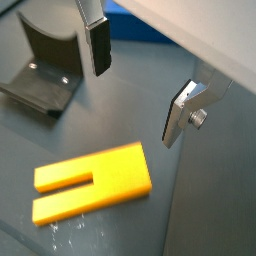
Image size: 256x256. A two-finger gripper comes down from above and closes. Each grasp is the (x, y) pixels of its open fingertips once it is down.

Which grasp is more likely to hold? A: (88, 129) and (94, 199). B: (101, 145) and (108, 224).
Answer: B

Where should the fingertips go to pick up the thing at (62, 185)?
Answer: [[91, 152], [98, 221]]

